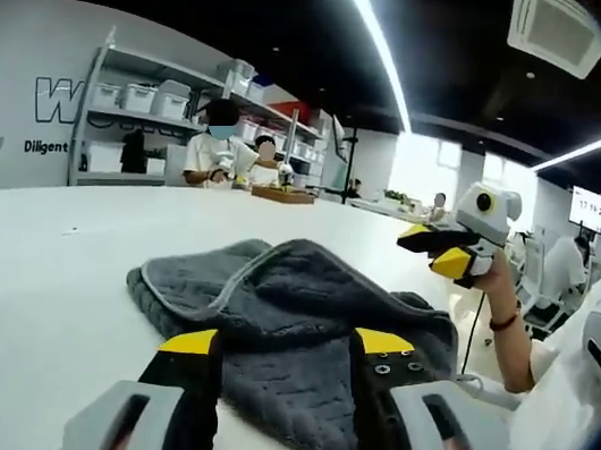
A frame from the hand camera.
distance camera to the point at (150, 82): 192 cm.
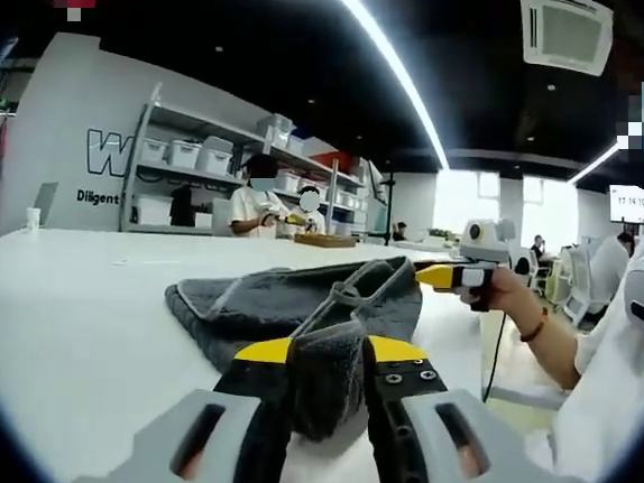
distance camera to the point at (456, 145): 423 cm.
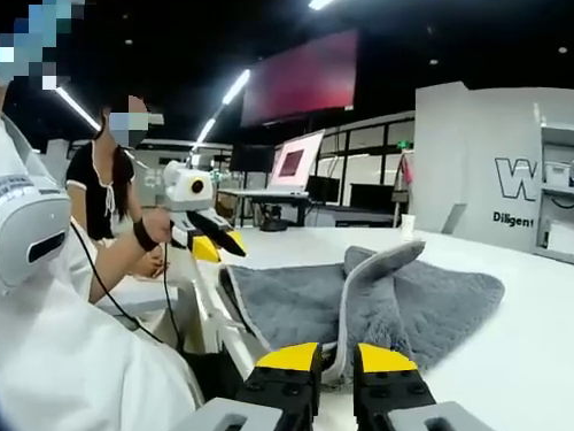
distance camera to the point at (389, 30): 181 cm.
